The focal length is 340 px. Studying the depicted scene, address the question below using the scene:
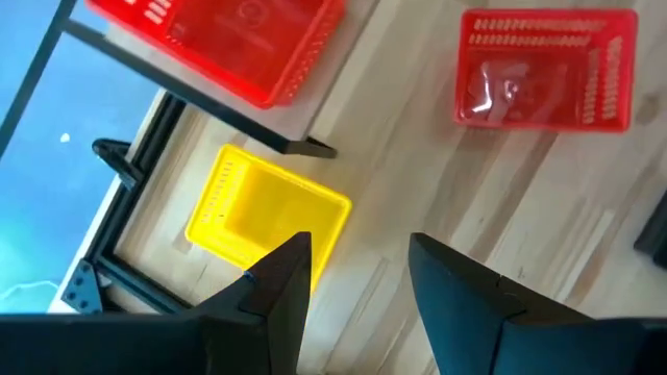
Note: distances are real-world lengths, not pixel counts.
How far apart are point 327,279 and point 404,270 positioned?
92 mm

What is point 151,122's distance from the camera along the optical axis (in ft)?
1.378

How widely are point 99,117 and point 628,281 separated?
1737mm

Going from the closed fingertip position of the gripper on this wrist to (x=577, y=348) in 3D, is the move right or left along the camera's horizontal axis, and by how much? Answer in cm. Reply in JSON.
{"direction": "right", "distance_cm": 2.2}

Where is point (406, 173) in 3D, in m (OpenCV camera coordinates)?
(0.082, -0.019, 0.391)

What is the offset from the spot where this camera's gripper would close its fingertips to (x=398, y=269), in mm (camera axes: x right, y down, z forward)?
(63, 73, 283)

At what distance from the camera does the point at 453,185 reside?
0.383 meters

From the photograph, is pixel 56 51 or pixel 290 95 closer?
pixel 290 95

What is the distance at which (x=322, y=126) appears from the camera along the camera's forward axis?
40.5 cm

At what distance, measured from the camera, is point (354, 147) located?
0.400 metres

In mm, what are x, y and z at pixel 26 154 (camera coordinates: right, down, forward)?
(-1369, -157, 1478)

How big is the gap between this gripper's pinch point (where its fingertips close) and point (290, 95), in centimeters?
15.9

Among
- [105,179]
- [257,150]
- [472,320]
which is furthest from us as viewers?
[105,179]

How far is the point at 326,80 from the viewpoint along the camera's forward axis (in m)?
0.255

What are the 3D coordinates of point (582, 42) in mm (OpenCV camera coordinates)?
(254, -153, 345)

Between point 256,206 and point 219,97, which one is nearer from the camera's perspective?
point 219,97

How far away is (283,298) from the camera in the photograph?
6.8 centimetres

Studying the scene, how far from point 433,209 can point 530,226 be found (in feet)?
0.350

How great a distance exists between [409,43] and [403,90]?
0.055 metres

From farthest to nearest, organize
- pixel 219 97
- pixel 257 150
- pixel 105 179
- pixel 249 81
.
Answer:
pixel 105 179, pixel 257 150, pixel 249 81, pixel 219 97

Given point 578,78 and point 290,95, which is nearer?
point 290,95

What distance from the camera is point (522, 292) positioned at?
68mm

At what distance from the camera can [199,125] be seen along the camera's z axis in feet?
1.400

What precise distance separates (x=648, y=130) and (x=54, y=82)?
1.950 metres

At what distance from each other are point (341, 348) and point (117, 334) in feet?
1.342

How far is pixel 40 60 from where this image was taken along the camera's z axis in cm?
147.3

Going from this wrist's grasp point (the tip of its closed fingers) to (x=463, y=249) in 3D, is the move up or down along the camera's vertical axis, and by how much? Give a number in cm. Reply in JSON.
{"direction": "down", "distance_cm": 4.8}
